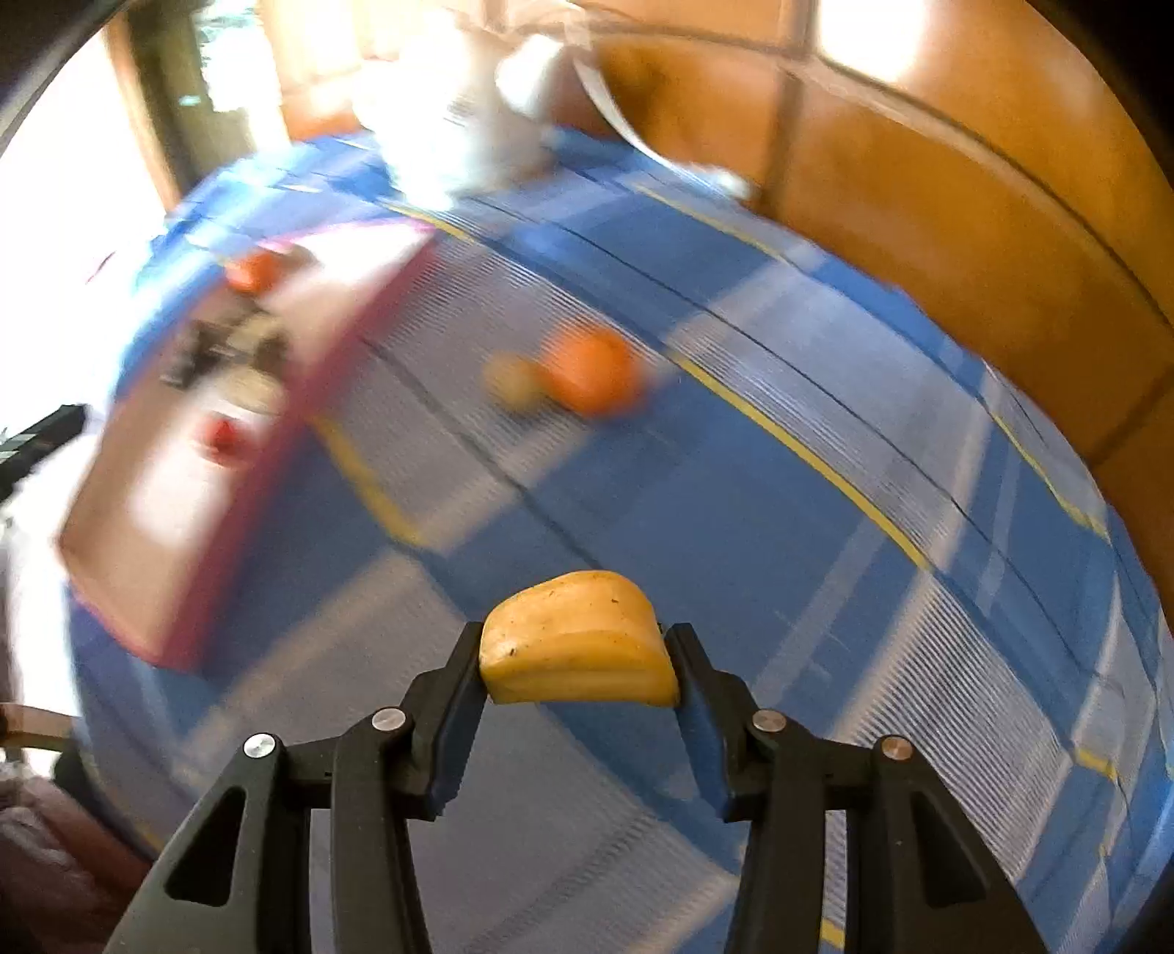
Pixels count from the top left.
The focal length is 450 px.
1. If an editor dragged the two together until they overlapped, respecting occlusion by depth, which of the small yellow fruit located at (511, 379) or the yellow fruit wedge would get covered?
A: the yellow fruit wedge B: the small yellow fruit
B: the small yellow fruit
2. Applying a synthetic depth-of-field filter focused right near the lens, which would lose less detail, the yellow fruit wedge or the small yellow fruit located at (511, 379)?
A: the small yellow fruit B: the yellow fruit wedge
B: the yellow fruit wedge
